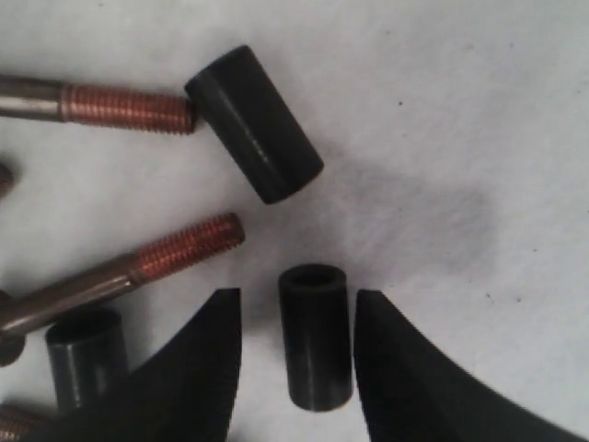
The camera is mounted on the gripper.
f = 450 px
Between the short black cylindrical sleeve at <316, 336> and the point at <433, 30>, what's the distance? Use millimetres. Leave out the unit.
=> 79
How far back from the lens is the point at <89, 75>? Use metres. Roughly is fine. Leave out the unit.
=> 0.11
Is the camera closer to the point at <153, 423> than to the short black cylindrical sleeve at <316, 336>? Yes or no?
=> yes
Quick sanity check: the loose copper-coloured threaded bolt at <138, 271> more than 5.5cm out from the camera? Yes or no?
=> yes
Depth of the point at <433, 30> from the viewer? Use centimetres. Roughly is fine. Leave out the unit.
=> 11
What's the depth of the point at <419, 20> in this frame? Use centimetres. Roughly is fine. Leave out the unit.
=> 11
